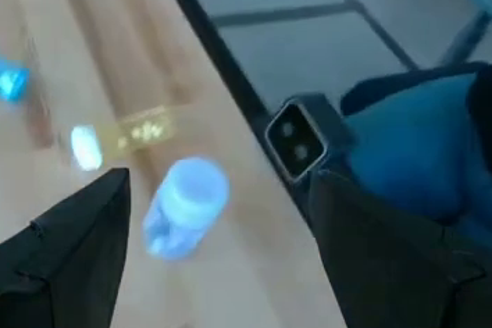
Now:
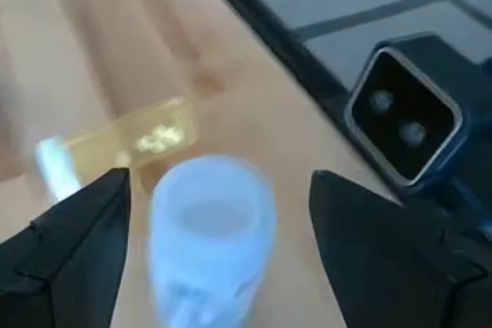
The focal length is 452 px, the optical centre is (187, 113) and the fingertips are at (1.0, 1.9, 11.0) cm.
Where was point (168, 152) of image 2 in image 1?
[154, 142]
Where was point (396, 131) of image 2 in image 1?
[293, 149]
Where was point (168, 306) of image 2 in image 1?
[150, 237]
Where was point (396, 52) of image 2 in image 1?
[299, 102]
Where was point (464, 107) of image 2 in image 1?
[330, 143]
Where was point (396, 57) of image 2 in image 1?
[299, 106]
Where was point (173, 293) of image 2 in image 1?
[154, 231]
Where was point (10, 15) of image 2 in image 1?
[30, 11]
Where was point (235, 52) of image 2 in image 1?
[197, 73]
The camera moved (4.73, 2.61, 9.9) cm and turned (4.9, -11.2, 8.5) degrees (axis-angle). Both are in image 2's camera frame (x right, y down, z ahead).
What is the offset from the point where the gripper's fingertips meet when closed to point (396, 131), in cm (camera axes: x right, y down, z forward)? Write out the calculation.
Same point in image 1: (293, 149)
Lens distortion: small
Without the rotation = (293, 149) rotated by (-4.9, 11.2, -8.5) degrees = (401, 168)
Disparity in y = 168 - 131 = 37 px
Pixels from centre = 168 - 113 = 55 px
Depth = (focal length * move down - pixels from centre * move ahead) / disparity = (452 * 2.61 - 55 * 9.9) / 37 = (1179.72 - 544.5) / 37 = 635.22 / 37 = 17.2 cm
Right of the camera = (x - centre x) * depth / focal length = (396 - 187) * 17.2 / 452 = 8.0 cm
Down from the camera = (y - centre y) * depth / focal length = (131 - 113) * 17.2 / 452 = 0.7 cm
From the fingertips = (right, down, depth) - fingertips = (8.0, 0.7, 17.2) - (1.0, 1.9, 11.0) = (7.0, -1.2, 6.2) cm
If I closed now, would that point be between the fingertips? no
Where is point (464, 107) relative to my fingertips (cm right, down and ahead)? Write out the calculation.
Same point in image 1: (330, 143)
Lens distortion: small
Without the rotation = (330, 143) rotated by (-4.9, 11.2, -8.5) degrees = (443, 156)
Disparity in y = 156 - 107 = 49 px
Pixels from centre = 156 - 113 = 43 px
Depth = (focal length * move down - pixels from centre * move ahead) / disparity = (452 * 2.61 - 43 * 9.9) / 49 = (1179.72 - 425.7) / 49 = 754.02 / 49 = 15.4 cm
Right of the camera = (x - centre x) * depth / focal length = (464 - 187) * 15.4 / 452 = 9.4 cm
Down from the camera = (y - centre y) * depth / focal length = (107 - 113) * 15.4 / 452 = -0.2 cm
From the fingertips = (right, down, depth) - fingertips = (9.4, -0.2, 15.4) - (1.0, 1.9, 11.0) = (8.4, -2.1, 4.4) cm
If I closed now, would that point be between the fingertips? no
